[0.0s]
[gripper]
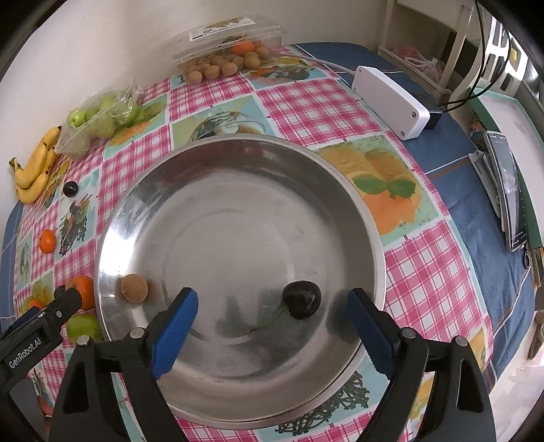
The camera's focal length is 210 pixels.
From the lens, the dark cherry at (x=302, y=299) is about 5.3 inches away.
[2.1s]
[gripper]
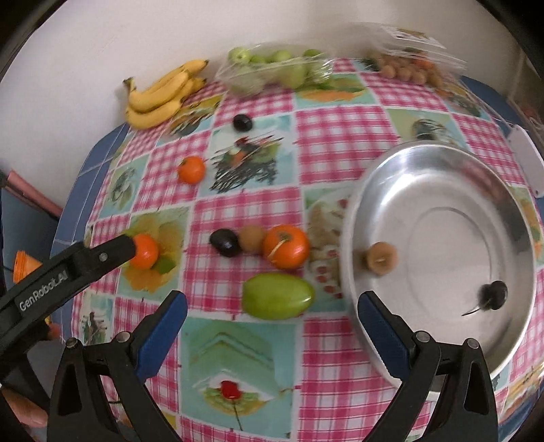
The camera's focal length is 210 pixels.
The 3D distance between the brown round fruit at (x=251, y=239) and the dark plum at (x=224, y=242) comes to 1.0 inches.
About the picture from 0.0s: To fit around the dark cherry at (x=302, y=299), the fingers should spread 1.0 inches.
